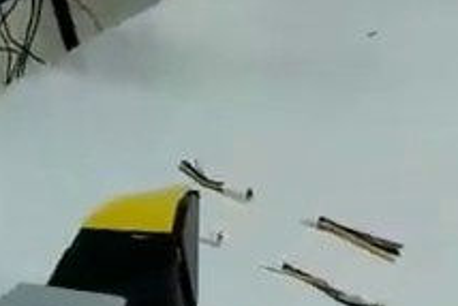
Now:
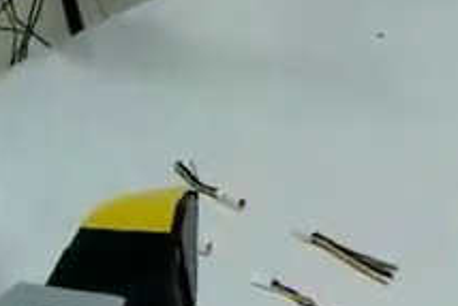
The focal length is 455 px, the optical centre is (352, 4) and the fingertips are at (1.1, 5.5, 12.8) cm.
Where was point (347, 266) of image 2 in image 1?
[354, 246]
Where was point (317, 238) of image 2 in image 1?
[323, 222]
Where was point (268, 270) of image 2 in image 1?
[278, 254]
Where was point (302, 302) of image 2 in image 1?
[313, 283]
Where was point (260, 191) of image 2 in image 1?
[263, 182]
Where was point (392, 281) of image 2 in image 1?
[399, 258]
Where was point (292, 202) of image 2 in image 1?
[295, 190]
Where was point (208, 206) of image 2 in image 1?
[213, 202]
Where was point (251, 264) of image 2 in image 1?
[260, 250]
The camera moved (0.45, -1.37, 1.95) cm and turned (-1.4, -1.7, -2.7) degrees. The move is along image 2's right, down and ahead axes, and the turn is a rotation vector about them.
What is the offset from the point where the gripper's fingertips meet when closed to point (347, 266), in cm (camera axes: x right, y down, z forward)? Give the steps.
In image 1: (354, 246)
Lens distortion: too large to triangulate
Depth by eye ≈ 27.2 cm
Right of the camera ≈ -0.3 cm
Down from the camera ≈ 17.8 cm
From the fingertips = (right, down, depth) - fingertips = (-0.3, 17.8, 27.2) - (1.1, 5.5, 12.8) = (-1.4, 12.3, 14.4) cm
Would closing now pinch that exact spot? no
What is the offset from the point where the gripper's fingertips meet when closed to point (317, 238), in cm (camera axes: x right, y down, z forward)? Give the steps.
In image 1: (323, 222)
Lens distortion: too large to triangulate
Depth by eye ≈ 29.7 cm
Right of the camera ≈ -2.6 cm
Down from the camera ≈ 17.0 cm
From the fingertips = (right, down, depth) - fingertips = (-2.6, 17.0, 29.7) - (1.1, 5.5, 12.8) = (-3.7, 11.5, 16.9) cm
Would closing now pinch that exact spot? no
